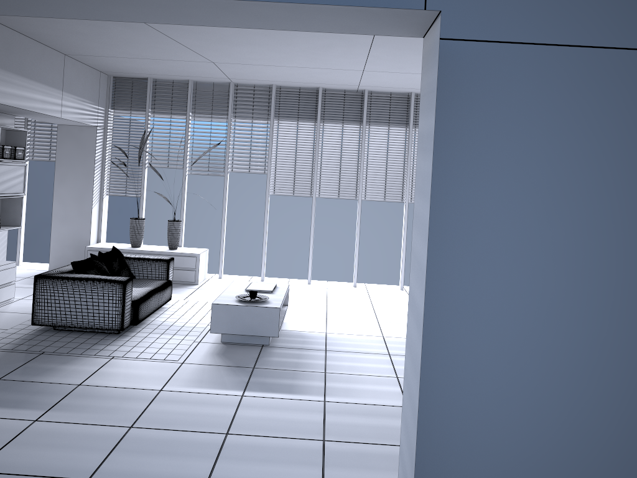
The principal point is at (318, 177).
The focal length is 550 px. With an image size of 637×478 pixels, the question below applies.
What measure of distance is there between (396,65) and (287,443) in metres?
4.58

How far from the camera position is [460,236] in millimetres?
2267

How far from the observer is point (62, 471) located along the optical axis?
2.88 m

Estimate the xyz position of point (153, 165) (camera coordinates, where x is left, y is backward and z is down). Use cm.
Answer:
(260, -865, -19)

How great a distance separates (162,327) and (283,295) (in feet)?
4.23

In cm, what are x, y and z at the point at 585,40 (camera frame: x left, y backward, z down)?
(-110, -226, -57)

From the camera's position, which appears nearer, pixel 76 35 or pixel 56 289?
pixel 56 289

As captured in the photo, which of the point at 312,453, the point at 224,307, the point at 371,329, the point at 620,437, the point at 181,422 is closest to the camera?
the point at 620,437

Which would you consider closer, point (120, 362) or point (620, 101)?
point (620, 101)

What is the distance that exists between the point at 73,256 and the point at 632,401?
25.7 ft

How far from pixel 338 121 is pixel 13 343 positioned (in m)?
5.34

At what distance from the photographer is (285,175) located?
28.2 ft

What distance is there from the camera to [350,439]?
3.43 m

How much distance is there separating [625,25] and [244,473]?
2870 mm

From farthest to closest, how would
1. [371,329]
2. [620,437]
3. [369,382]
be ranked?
[371,329]
[369,382]
[620,437]

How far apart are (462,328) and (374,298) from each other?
18.2 ft

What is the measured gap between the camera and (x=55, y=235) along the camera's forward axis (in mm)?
8276

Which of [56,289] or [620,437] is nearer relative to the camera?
[620,437]

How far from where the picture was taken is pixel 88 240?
827 cm

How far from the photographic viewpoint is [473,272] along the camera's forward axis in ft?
7.43

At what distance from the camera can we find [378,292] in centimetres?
812

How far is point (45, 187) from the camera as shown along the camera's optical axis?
15631 millimetres

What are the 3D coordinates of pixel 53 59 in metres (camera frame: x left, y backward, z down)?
(3.33, -6.89, -1.49)
